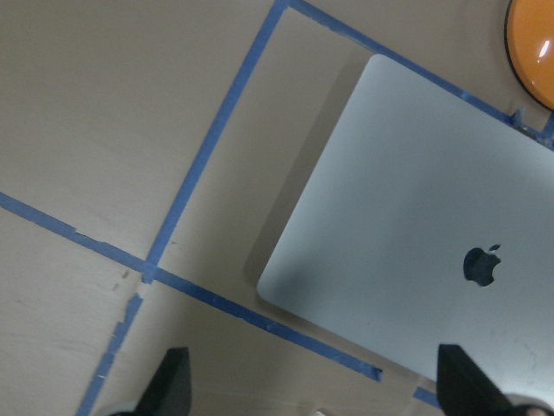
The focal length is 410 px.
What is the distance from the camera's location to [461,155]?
0.322 meters

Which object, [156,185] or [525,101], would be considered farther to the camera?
[525,101]

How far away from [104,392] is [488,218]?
1.105 ft

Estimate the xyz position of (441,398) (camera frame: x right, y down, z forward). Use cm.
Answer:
(5.7, 6.6, 14.1)

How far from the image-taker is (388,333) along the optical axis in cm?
32.3

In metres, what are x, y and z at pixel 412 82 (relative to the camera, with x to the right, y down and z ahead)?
(0.106, -0.098, 0.317)

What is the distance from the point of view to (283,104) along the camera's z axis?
32.4 centimetres

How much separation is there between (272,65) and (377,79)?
84 mm

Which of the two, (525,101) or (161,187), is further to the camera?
(525,101)

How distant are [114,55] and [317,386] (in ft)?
1.013

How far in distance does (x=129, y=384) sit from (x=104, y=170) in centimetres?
16.9

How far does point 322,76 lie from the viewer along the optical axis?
1.069 feet

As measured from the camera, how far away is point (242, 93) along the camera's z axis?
322 millimetres

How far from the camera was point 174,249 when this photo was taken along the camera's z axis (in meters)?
0.321

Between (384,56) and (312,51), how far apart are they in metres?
0.060

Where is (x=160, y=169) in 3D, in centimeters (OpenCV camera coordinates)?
(-9.1, -3.0, 31.9)

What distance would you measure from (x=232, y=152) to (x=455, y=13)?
21.7cm

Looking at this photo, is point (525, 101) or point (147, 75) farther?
point (525, 101)

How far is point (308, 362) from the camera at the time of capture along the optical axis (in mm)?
330

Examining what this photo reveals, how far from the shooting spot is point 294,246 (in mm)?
319

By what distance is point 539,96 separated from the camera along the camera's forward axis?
33.2 cm
